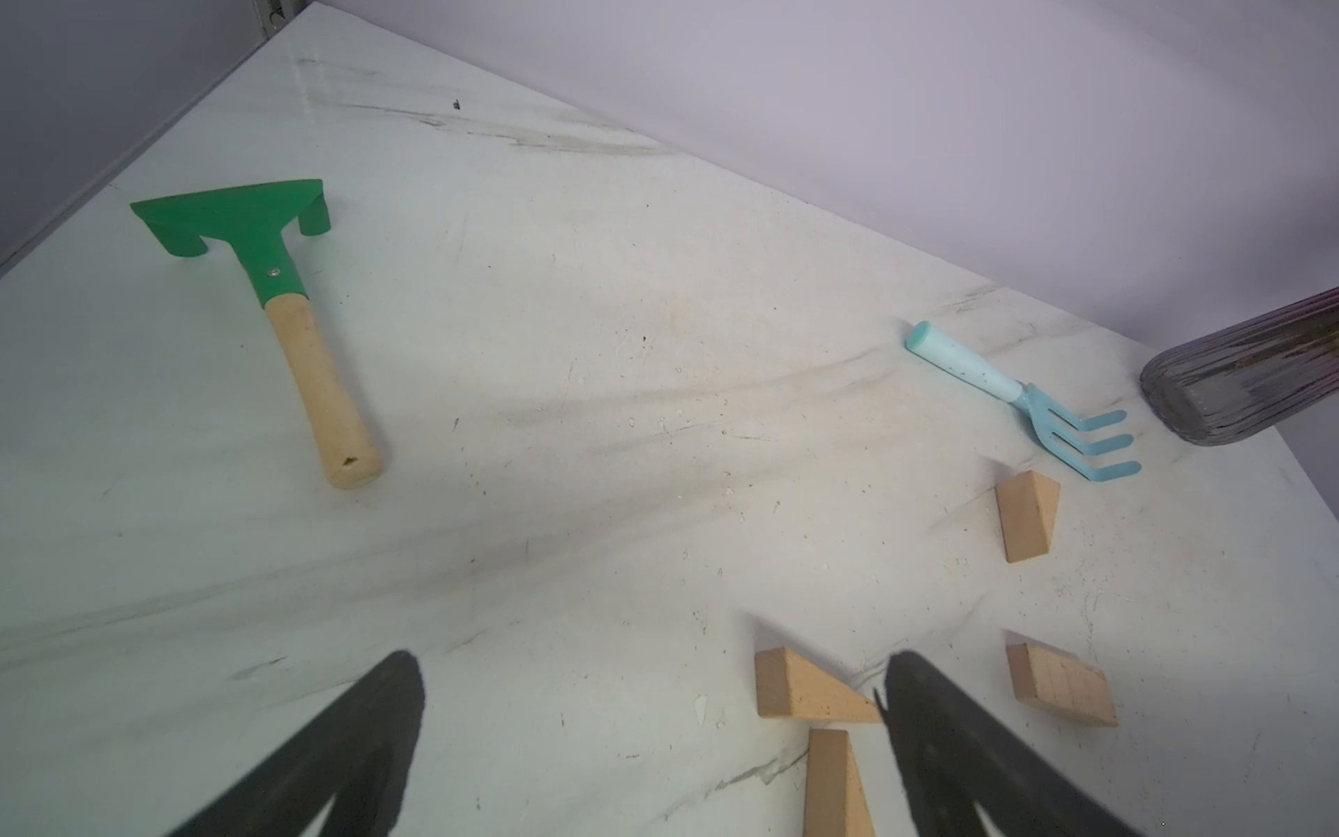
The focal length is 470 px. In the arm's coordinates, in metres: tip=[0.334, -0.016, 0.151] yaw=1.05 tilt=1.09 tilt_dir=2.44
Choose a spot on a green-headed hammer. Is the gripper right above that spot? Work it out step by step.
Green-headed hammer: pixel (238, 217)
Where the gripper would land: (557, 718)
Offset right in the image ≈ -0.177 m
Offset up in the image ≈ 0.186 m
Image right, in the arm's axes = (cos(yaw), sin(yaw)) = (cos(1.05), sin(1.05)) = (0.498, 0.867)
Image up, in the arm's axes = (-sin(yaw), cos(yaw)) = (-0.867, 0.498)
Move = offset right · image right + offset up · image up = -0.177 · (0.498, 0.867) + 0.186 · (-0.867, 0.498) = (-0.249, -0.061) m
New position = tip + move = (0.334, -0.016) + (-0.249, -0.061) = (0.085, -0.077) m
Distance to move = √((-0.249)² + (-0.061)²) = 0.256 m
Lined up (within 0.02 m)? 0.256 ≥ 0.02, so no
